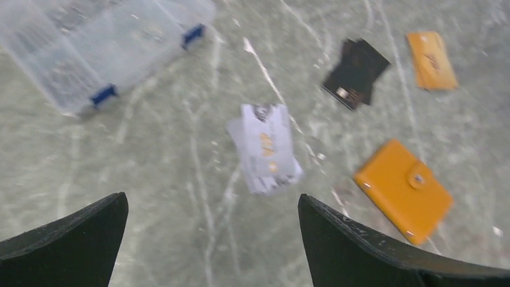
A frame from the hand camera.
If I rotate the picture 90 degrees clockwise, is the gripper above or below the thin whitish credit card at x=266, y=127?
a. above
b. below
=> a
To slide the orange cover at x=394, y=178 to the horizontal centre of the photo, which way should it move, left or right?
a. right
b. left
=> b
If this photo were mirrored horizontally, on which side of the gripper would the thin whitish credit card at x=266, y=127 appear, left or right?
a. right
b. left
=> b
